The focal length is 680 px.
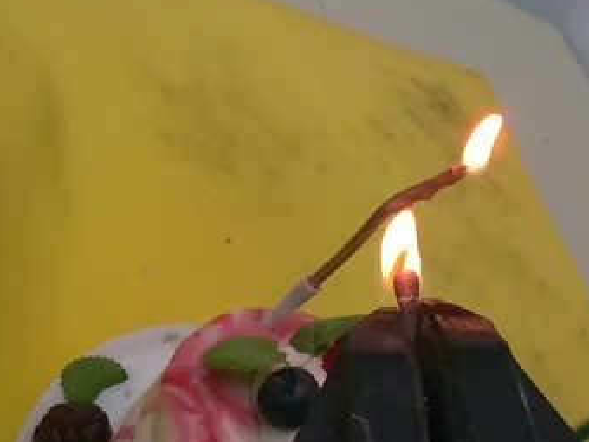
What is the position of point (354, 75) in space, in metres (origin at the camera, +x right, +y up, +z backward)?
(0.039, 0.095, -0.447)

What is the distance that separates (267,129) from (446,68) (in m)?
0.22

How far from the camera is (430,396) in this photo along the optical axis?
7.7cm

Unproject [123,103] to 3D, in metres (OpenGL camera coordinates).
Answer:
(-0.077, 0.053, -0.318)

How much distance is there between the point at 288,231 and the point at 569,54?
0.60m

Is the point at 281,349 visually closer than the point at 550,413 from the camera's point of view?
No

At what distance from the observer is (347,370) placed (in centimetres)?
7.6

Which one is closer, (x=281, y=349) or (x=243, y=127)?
(x=281, y=349)

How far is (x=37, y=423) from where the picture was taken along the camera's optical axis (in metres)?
0.20

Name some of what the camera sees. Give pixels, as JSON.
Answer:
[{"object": "pinkish-orange candle", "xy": [383, 212]}, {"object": "short burning match", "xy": [402, 278]}]

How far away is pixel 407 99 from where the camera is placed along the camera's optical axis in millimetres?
464

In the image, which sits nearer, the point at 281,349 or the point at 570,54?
the point at 281,349

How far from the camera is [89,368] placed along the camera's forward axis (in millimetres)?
211

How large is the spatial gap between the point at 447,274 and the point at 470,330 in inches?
11.29

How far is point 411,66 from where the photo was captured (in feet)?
1.63

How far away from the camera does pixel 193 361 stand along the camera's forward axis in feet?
0.57

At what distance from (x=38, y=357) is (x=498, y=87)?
19.31 inches

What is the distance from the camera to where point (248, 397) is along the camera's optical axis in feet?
0.54
